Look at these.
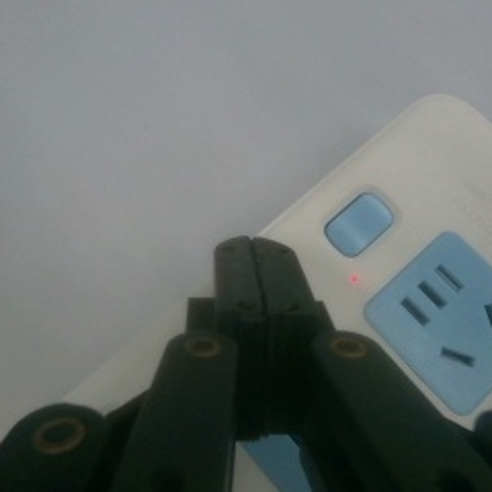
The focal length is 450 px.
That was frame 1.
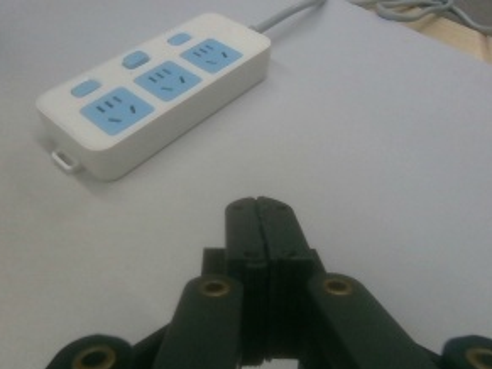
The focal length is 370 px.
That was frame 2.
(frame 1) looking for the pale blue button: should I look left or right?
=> Right.
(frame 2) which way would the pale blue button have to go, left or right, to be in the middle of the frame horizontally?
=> Right.
